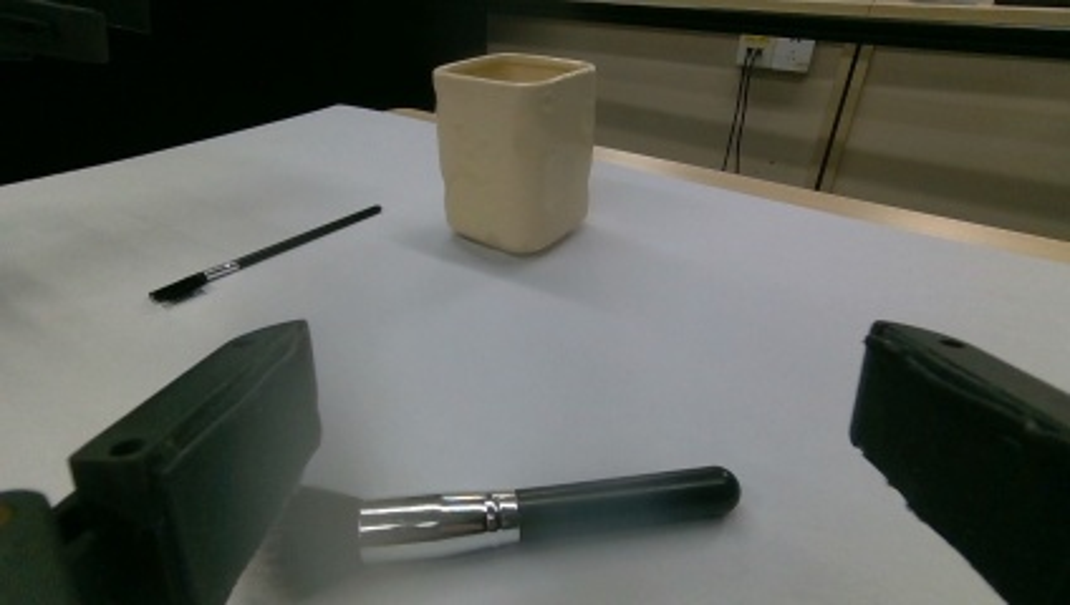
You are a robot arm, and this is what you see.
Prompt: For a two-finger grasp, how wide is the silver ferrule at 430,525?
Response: 18 mm.

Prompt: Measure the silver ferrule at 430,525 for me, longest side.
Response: 51 mm.

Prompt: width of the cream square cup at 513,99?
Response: 96 mm.

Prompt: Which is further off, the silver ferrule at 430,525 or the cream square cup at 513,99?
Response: The cream square cup.

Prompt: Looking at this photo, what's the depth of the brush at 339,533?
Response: 190 mm.

